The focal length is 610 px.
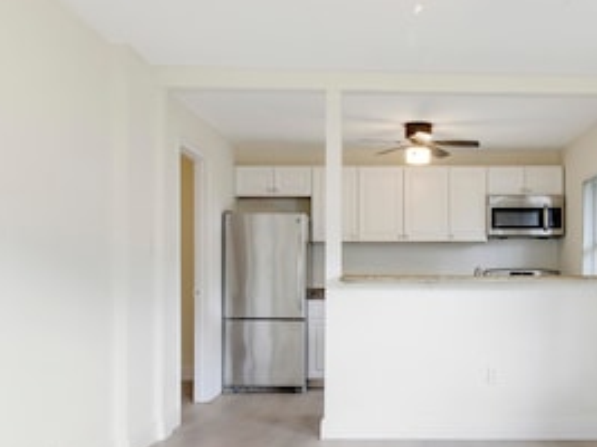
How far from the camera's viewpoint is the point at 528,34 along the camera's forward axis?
10.4 ft

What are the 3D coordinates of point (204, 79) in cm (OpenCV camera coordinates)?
(-54, -86, 398)

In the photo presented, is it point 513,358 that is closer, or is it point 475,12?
point 475,12

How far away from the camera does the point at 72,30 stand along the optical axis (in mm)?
3302

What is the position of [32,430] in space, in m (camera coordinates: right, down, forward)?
(-1.13, 0.91, 2.73)

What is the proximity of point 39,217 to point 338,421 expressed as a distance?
2073 millimetres

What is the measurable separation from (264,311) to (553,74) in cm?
306

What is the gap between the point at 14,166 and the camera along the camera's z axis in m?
2.73

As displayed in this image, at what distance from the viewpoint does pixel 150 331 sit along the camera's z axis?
3933 mm

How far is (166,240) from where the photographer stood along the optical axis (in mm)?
4195

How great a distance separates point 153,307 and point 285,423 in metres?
1.23

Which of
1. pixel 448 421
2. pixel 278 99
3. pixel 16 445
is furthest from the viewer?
pixel 278 99

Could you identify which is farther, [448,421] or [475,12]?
[448,421]

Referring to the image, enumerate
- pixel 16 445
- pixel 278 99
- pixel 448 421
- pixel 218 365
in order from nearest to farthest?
pixel 16 445 → pixel 448 421 → pixel 278 99 → pixel 218 365

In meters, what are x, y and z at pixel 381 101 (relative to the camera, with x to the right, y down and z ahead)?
(0.62, -0.85, 4.41)

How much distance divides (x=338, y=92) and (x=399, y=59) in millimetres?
460

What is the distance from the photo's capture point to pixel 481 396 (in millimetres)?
3667

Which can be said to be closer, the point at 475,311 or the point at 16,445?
the point at 16,445

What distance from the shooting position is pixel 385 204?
5.76 meters

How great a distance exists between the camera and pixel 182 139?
4684 mm

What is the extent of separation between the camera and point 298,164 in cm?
605

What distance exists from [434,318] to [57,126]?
92.5 inches

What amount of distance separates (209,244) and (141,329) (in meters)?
1.59
